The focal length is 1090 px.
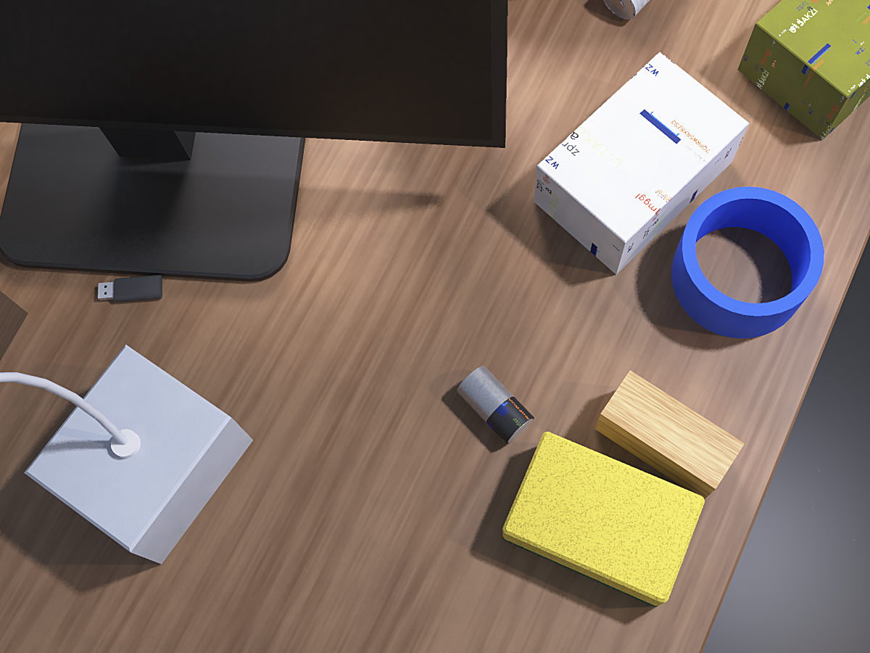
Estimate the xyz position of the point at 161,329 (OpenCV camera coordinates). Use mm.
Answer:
(-197, 2, 783)

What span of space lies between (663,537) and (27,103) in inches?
19.91

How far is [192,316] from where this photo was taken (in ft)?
2.576

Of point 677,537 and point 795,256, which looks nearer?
point 677,537

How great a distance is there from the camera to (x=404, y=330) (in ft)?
2.537

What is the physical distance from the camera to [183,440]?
68.5 centimetres

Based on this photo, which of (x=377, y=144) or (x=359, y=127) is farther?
(x=377, y=144)

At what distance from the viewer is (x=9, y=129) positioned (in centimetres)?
84.3

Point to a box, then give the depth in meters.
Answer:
[638, 162], 0.740 meters

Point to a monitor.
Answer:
(220,85)

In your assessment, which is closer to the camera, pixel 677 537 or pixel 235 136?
pixel 677 537

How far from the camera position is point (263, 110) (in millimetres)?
712

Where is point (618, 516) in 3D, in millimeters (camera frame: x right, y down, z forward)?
(116, 120, 687)

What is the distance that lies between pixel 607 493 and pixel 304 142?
13.63 inches

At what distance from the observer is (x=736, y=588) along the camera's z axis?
157.9 centimetres

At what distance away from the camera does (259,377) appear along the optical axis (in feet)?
2.519

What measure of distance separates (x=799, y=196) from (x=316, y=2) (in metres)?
0.393

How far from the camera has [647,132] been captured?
2.449ft

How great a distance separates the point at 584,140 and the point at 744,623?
104.4 cm
